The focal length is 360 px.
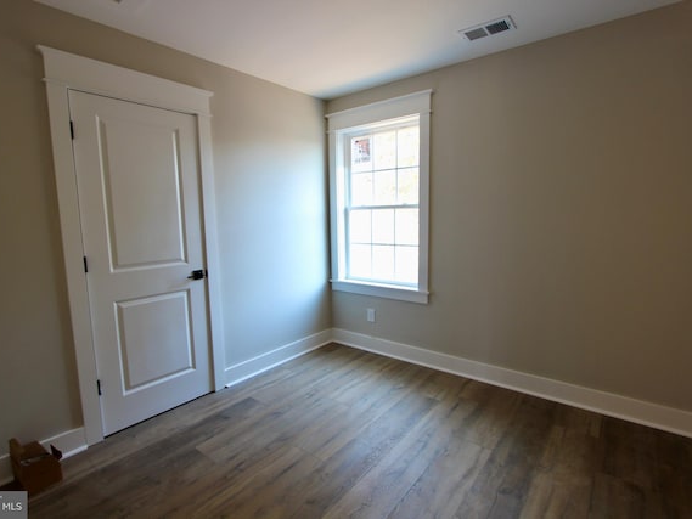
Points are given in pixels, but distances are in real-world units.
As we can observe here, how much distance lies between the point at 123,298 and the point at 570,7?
126 inches

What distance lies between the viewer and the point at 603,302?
2.46 meters

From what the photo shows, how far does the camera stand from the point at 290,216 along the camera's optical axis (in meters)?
3.37

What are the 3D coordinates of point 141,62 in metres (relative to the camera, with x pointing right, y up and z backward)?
(-1.33, 1.28, -2.28)

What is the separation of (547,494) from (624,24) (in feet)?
8.85

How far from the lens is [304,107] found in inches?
134

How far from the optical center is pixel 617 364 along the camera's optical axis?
8.04ft

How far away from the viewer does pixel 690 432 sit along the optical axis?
2.25 meters

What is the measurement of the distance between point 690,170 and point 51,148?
3.62 meters

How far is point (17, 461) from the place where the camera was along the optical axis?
176 cm

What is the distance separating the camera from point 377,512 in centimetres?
168

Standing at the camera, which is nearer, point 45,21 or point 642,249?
point 45,21

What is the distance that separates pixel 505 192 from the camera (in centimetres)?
275

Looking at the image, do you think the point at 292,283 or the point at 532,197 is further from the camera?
the point at 292,283

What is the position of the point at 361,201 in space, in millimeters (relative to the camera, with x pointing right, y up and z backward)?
(152, 592, -3648)

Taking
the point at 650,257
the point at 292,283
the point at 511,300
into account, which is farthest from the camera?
the point at 292,283

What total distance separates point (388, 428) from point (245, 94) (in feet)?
8.95

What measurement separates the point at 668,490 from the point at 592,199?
164 cm

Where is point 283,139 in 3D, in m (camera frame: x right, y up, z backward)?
(-0.57, 1.09, -3.23)

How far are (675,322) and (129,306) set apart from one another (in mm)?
3414

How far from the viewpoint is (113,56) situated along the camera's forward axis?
2.15 metres

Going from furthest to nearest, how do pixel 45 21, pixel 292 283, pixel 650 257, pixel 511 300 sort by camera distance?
pixel 292 283, pixel 511 300, pixel 650 257, pixel 45 21

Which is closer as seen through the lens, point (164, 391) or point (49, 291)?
point (49, 291)
